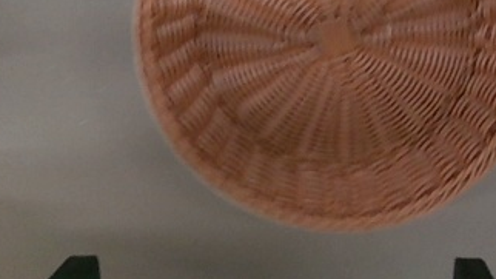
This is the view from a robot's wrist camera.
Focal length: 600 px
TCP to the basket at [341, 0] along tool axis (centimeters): 31
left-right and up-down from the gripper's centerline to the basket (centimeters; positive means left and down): [-3, -6]
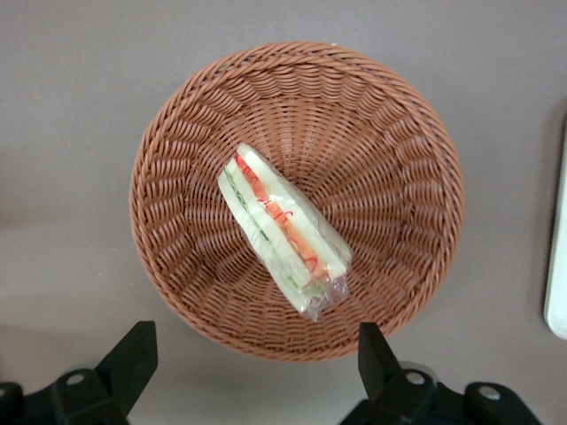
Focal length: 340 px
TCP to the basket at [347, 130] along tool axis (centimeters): 17
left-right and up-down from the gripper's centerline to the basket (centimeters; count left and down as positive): [-7, -11]
